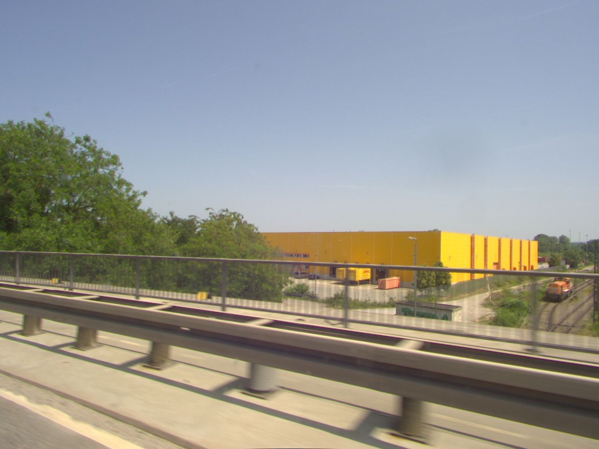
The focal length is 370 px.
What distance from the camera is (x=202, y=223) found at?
1563 inches

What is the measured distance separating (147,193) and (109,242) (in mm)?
5682

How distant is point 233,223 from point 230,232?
9.61ft

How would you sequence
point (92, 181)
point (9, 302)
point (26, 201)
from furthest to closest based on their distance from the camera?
point (92, 181), point (26, 201), point (9, 302)

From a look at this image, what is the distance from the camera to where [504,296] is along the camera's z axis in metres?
71.3

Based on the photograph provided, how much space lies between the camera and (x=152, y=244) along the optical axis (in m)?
23.7

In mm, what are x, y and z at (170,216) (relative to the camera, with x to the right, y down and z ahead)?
(-11900, -727, 33553)

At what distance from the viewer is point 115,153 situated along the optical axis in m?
23.8

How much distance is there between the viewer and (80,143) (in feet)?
72.5

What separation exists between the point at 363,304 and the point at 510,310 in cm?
2322

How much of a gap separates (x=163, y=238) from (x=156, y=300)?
47.8 ft

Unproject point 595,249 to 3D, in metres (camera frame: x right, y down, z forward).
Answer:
(38.43, 3.15, 48.84)

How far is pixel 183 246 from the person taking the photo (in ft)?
96.4

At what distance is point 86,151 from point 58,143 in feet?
6.58

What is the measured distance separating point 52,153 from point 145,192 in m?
6.37

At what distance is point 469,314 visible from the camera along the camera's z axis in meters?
56.7

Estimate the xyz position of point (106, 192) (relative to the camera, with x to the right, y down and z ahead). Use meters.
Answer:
(-12.12, -1.90, 22.81)

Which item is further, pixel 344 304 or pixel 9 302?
pixel 344 304

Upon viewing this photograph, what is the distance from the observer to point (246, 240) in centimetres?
3488

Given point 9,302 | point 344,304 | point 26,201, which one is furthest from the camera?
point 344,304

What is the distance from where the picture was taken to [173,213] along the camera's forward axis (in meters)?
34.1

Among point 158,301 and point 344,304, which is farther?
point 344,304

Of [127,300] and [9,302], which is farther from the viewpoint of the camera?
[127,300]
